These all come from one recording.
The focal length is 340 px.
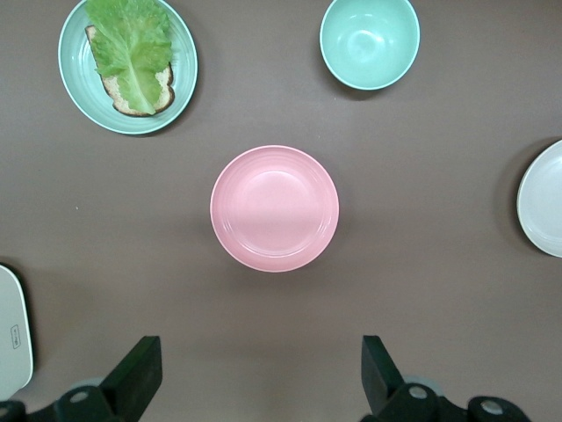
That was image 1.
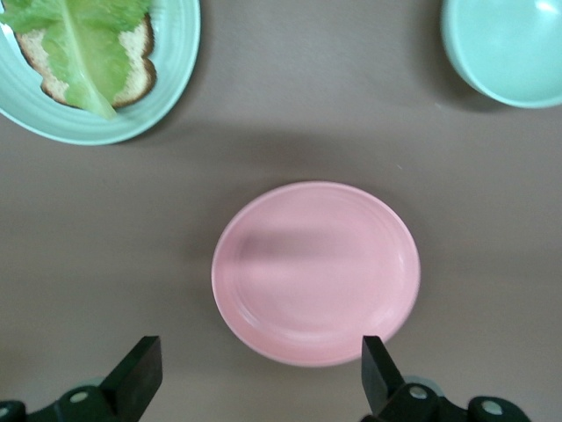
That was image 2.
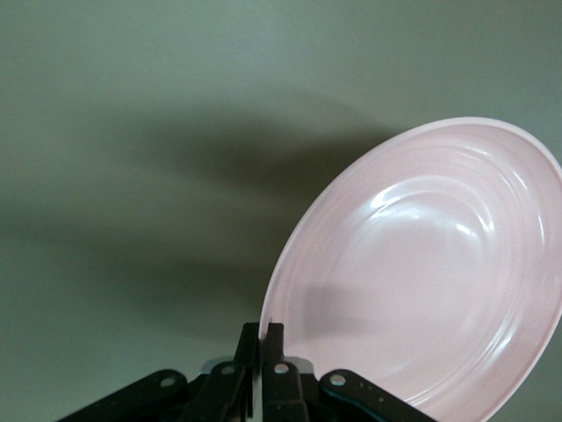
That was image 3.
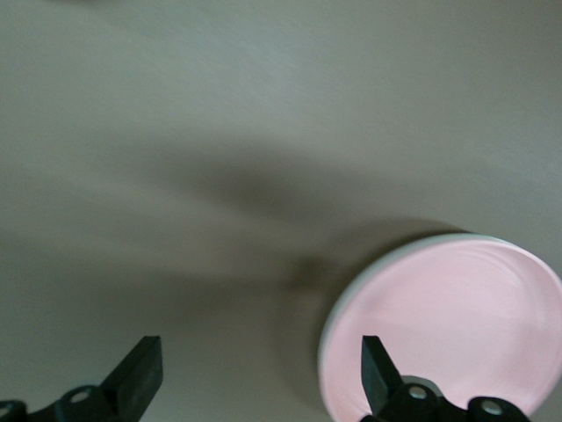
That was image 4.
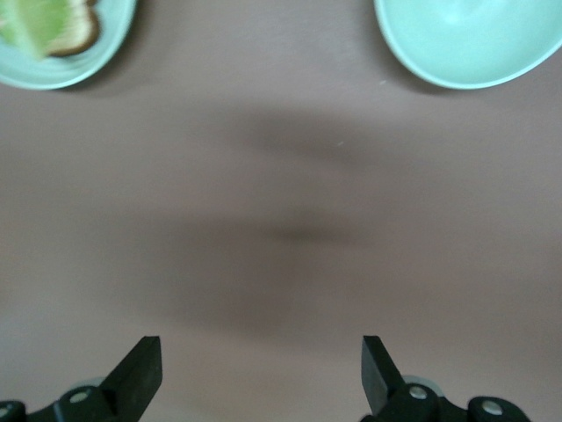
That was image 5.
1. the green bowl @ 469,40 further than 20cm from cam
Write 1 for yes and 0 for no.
1
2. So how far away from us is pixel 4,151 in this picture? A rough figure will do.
The depth is 34cm.
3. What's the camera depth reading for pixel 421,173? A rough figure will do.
The depth is 31cm.
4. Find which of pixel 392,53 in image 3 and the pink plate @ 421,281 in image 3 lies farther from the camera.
Pixel 392,53 in image 3 sits farther back.
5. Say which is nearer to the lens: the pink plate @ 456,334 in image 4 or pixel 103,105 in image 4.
Pixel 103,105 in image 4.
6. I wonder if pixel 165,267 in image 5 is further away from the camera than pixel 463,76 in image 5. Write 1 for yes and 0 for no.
1
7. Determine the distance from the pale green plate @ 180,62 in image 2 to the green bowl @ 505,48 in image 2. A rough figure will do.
roughly 26cm
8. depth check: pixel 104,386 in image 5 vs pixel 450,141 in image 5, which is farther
pixel 450,141 in image 5
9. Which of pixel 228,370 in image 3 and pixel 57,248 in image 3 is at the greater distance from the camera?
Looks like pixel 57,248 in image 3.
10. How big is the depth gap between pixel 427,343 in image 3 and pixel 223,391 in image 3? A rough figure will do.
The gap is 9cm.
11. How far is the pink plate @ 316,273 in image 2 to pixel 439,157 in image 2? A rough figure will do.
It comes to 16cm.
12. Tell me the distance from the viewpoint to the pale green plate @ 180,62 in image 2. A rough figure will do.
Maybe 27cm.
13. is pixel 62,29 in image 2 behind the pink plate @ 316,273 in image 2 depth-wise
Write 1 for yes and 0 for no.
0
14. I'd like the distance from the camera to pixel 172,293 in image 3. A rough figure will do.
It's 26cm away.
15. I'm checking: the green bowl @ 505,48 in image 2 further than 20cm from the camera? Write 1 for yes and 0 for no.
1
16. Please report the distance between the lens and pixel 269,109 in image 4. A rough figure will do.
Looks like 22cm.
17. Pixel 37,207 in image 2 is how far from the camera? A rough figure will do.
About 33cm from the camera.
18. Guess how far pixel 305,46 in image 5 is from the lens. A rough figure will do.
Roughly 28cm from the viewpoint.
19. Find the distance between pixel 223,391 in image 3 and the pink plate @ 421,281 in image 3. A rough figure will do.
Roughly 12cm.
